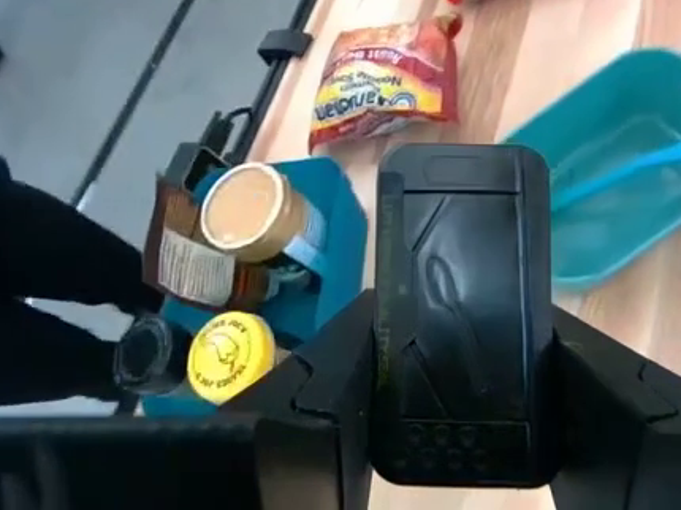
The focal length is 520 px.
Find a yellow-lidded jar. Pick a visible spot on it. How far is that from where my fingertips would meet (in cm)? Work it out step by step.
Where the fingertips would meet: pixel (455, 314), depth ≈ 10.9 cm
Yellow-lidded jar: pixel (232, 358), depth ≈ 27.3 cm
Ahead = object depth - fingertip depth = 27.3 - 10.9 = 16.4 cm
Right of the fingertips ≈ -10.3 cm
Down from the fingertips ≈ 5.2 cm
Total distance = √(ahead² + right² + down²) = √(16.4² + (-10.3)² + 5.2²) = 20.1 cm
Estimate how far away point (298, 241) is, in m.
0.323
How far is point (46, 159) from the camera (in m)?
1.974
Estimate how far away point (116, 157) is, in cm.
183.3
